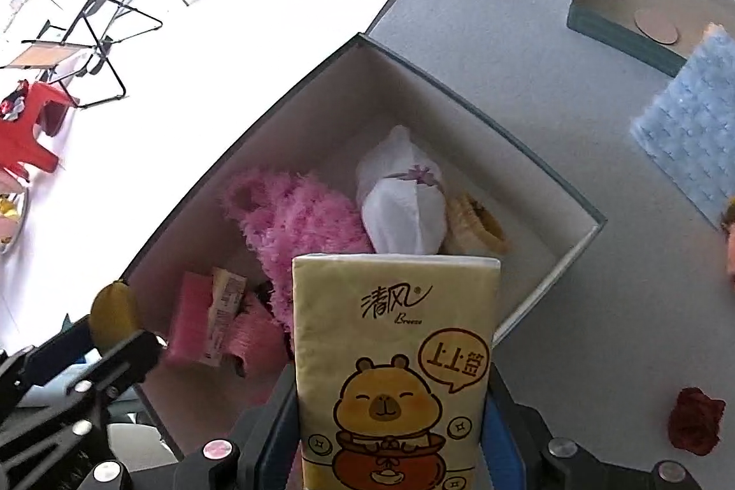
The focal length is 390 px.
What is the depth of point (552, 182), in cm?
19.5
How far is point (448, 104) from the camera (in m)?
0.22
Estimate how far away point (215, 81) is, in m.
1.13
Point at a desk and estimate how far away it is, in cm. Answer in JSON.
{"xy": [590, 287], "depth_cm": 26.6}
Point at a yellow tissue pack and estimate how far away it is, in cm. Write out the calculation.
Pixel: (395, 382)
Opposite edges: (295, 376), (488, 379)
Apparent size = sqrt((488 - 295)^2 + (379 - 376)^2) = 193 px
Actual size: about 5.0 cm
Depth = focal length * actual size / apparent size = 390 * 5.0 / 193 = 10.1 cm
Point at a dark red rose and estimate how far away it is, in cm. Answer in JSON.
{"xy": [696, 420], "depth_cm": 20.5}
